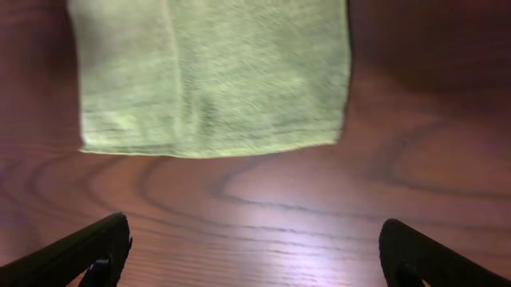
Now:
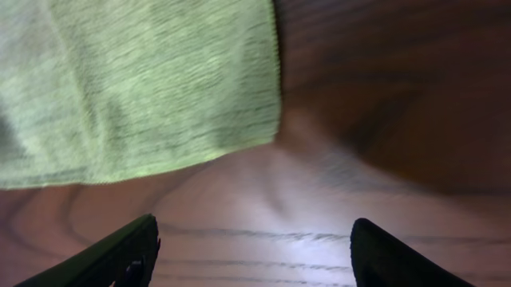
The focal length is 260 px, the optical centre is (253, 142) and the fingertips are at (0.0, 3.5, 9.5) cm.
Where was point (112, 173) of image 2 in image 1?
[200, 151]
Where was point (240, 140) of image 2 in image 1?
[314, 139]
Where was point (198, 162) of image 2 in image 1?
[275, 151]
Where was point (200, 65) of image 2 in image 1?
[287, 82]
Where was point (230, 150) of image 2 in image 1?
[305, 145]
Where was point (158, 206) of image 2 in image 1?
[231, 180]
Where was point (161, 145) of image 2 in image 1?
[244, 135]
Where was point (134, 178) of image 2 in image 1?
[219, 157]
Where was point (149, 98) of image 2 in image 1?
[240, 100]
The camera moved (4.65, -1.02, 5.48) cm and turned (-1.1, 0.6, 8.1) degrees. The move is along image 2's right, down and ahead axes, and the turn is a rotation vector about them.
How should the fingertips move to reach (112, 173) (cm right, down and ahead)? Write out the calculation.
In image 1: (200, 151)
Lens distortion: small
Without the rotation = (200, 151) rotated by (1.1, -0.6, -8.1) degrees = (199, 154)
Parallax in x = 199 - 112 = 87 px
Pixels from centre = 199 - 253 = -54 px
Depth = (focal length × move right - pixels from centre × move ahead) / parallax = (260 × 4.65 - (-54) × 5.48) / 87 = (1209 - (-295.92)) / 87 = 1504.92 / 87 = 17.3 cm
Right of the camera = (x - centre x) × depth / focal length = (112 - 253) × 17.3 / 260 = -9.4 cm
Down from the camera = (y - centre y) × depth / focal length = (173 - 142) × 17.3 / 260 = 2.1 cm
From the fingertips = (right, down, depth) - fingertips = (-9.4, 2.1, 17.3) - (0.0, 3.5, 9.5) = (-9.4, -1.4, 7.8) cm
Between the fingers? no
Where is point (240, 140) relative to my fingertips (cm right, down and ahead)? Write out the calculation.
In image 1: (314, 139)
Lens distortion: small
Without the rotation = (314, 139) rotated by (1.1, -0.6, -8.1) degrees = (310, 126)
Parallax in x = 310 - 240 = 70 px
Pixels from centre = 310 - 253 = 57 px
Depth = (focal length × move right - pixels from centre × move ahead) / parallax = (260 × 4.65 - 57 × 5.48) / 70 = (1209 - 312.36) / 70 = 896.64 / 70 = 12.8 cm
Right of the camera = (x - centre x) × depth / focal length = (240 - 253) × 12.8 / 260 = -0.6 cm
Down from the camera = (y - centre y) × depth / focal length = (140 - 142) × 12.8 / 260 = -0.1 cm
From the fingertips = (right, down, depth) - fingertips = (-0.6, -0.1, 12.8) - (0.0, 3.5, 9.5) = (-0.6, -3.6, 3.3) cm
Between the fingers? no
